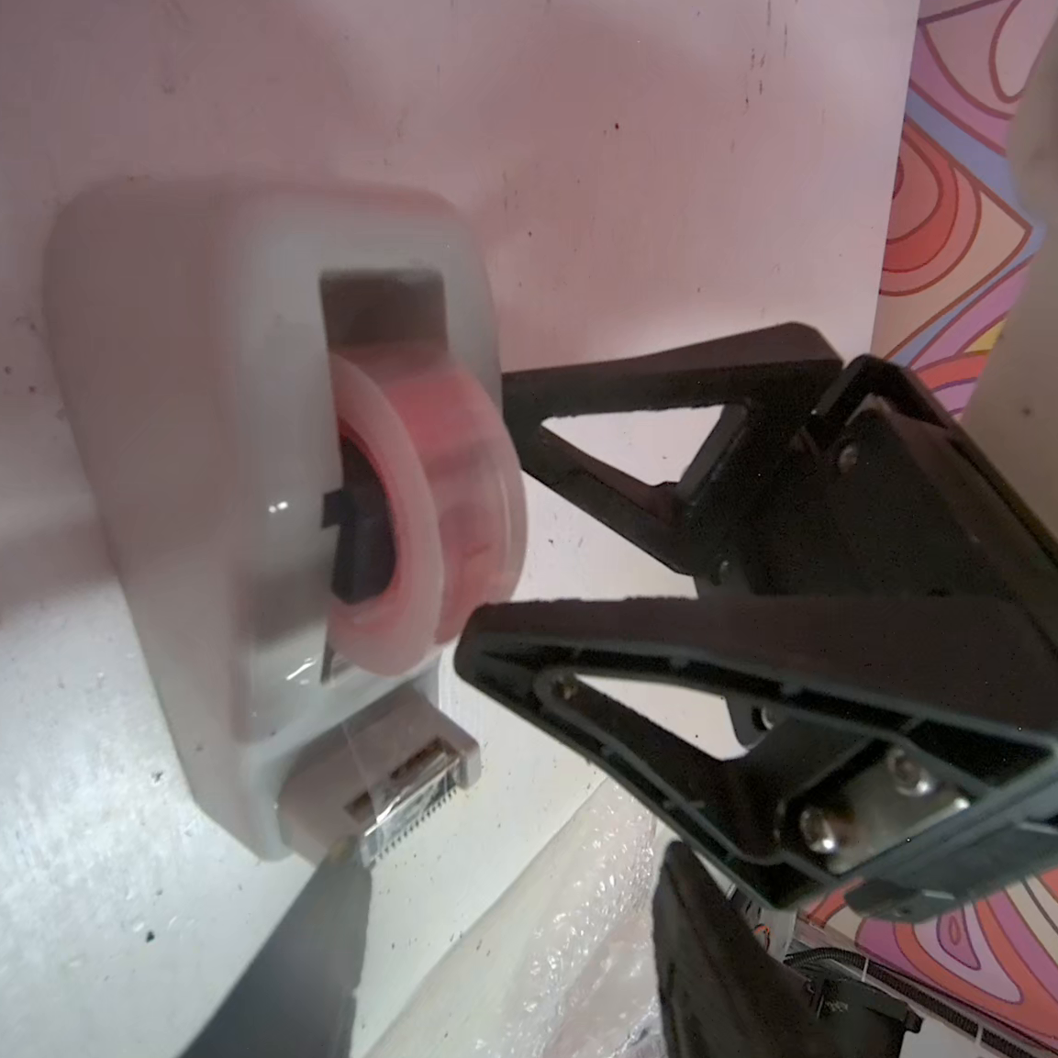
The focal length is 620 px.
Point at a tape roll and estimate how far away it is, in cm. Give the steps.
Position in the image: (418, 414)
Edge pixels: (426, 655), (427, 345)
Size in the image = √((427 − 426)² + (655 − 345)²) = 310 px
Physical size ≈ 4.5 cm
Depth = focal length × physical size ÷ size in the image = 620 × 4.5 ÷ 310 = 9.0 cm
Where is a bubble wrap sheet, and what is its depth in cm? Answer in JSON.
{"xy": [534, 1007], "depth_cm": 27.2}
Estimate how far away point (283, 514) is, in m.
0.08
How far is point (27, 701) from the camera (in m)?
0.10
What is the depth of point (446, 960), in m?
0.21
